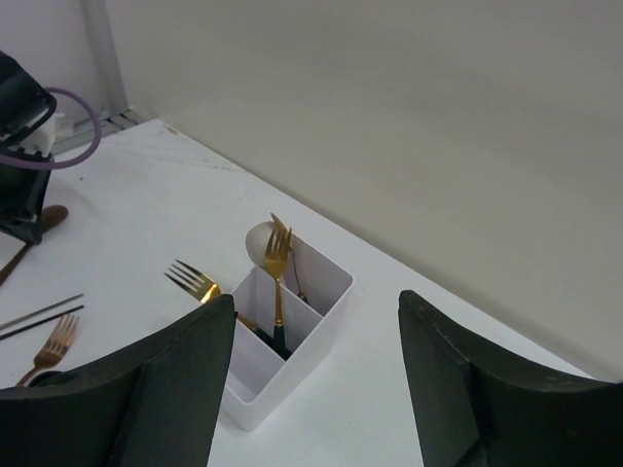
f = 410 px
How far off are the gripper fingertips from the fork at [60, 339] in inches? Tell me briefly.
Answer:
The distance from the fingertips to the fork at [60, 339] is 17.0 inches.
